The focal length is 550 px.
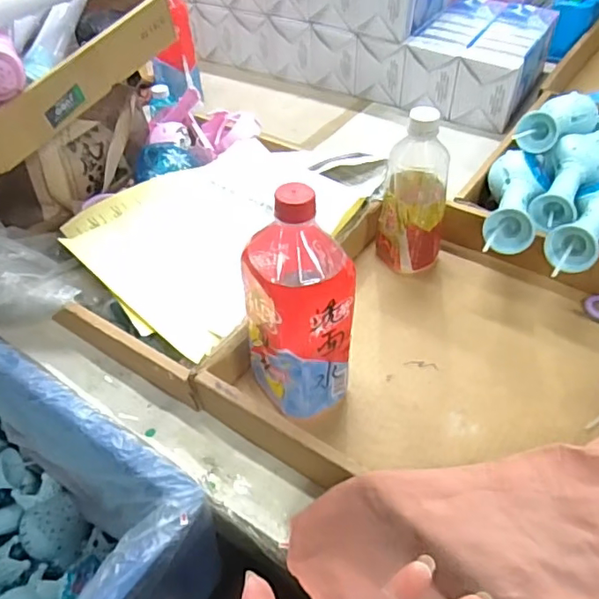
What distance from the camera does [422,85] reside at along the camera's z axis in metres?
0.893

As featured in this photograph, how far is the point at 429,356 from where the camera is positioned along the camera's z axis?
0.564 metres

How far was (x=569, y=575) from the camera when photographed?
360mm

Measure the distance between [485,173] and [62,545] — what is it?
700mm

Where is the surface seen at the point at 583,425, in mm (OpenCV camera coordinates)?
(257, 114, 499)

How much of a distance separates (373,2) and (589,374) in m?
0.644

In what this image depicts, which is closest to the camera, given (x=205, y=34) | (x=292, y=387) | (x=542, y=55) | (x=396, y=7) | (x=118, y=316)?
(x=292, y=387)

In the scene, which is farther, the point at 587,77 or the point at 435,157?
the point at 587,77

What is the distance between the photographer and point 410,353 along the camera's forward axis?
0.569 m

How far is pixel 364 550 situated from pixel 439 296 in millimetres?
307

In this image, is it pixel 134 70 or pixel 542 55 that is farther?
pixel 542 55

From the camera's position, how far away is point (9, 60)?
51.3 cm

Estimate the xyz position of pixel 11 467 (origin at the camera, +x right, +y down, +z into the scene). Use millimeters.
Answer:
(-368, 215, 707)

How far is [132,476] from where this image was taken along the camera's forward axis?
46.0 cm

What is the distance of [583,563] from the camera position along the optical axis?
36.1 cm

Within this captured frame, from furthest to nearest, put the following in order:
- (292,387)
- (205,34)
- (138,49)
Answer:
(205,34), (138,49), (292,387)

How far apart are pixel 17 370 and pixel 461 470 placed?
419mm

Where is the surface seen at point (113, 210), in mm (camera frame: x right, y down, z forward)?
(-220, -105, 650)

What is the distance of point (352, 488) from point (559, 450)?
169 millimetres

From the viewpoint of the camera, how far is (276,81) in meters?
1.061

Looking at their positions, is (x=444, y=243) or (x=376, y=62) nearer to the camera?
(x=444, y=243)

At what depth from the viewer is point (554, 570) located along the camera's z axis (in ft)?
1.189

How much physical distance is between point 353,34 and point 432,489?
0.763m
